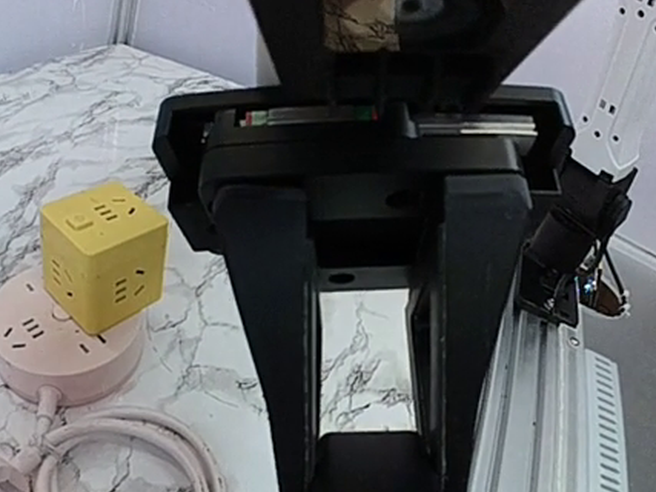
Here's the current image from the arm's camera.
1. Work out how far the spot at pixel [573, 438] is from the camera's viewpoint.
It's about 0.342 metres away.
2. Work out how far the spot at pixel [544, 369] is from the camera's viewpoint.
It's about 0.403 metres away.
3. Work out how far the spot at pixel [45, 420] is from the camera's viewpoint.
It's about 0.243 metres away.
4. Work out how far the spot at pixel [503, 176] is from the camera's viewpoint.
It's about 0.105 metres away.
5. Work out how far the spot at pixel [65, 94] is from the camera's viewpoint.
It's about 0.608 metres away.
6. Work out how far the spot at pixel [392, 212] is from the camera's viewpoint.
It's about 0.117 metres away.
